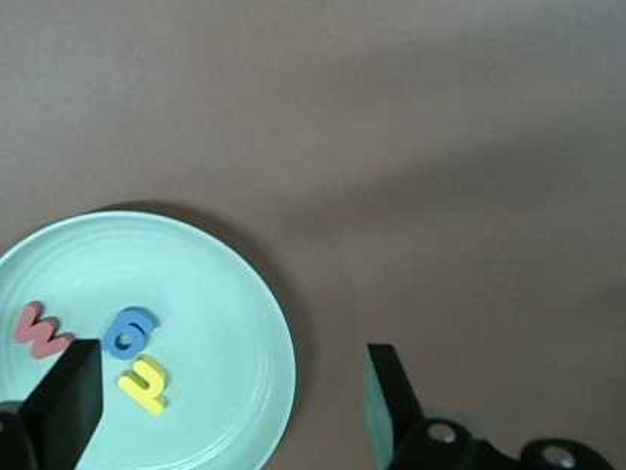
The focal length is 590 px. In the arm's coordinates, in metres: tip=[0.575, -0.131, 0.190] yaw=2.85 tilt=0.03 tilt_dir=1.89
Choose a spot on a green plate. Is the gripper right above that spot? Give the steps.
Green plate: pixel (222, 283)
Where the gripper would land: (247, 226)
Gap right in the picture ≈ -0.016 m
Gap up in the picture ≈ -0.034 m
Picture right, in the arm's axes = (cos(yaw), sin(yaw)) = (cos(2.85), sin(2.85)) = (-0.958, 0.287)
Picture up, in the arm's axes = (-sin(yaw), cos(yaw)) = (-0.287, -0.958)
Move = gap right × picture right + gap up × picture up = -0.016 × (-0.958, 0.287) + (-0.034) × (-0.287, -0.958) = (0.025, 0.028) m
New position = tip + move = (0.575, -0.131) + (0.025, 0.028) = (0.600, -0.103) m
Length of the move = √(0.025² + 0.028²) = 0.038 m
Lined up (within 0.02 m)? 0.038 ≥ 0.02, so no
